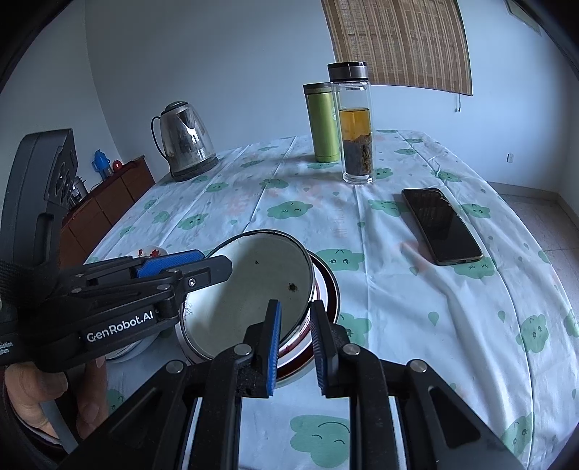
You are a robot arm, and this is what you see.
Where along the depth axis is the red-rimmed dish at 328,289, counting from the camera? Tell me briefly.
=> About 156 mm.
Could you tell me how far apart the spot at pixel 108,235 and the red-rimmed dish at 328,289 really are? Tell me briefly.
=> Roughly 630 mm in a straight line.
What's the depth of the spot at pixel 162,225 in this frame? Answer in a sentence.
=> It's roughly 416 mm from the lens.
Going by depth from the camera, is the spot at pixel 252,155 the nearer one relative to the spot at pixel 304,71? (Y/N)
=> Y
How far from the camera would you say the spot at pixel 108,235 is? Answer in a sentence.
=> The depth is 469 mm.
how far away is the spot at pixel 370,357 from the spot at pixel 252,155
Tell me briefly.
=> Estimated: 652 mm.
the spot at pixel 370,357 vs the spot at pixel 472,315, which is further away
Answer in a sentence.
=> The spot at pixel 472,315 is farther.
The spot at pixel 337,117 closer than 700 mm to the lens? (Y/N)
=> Y
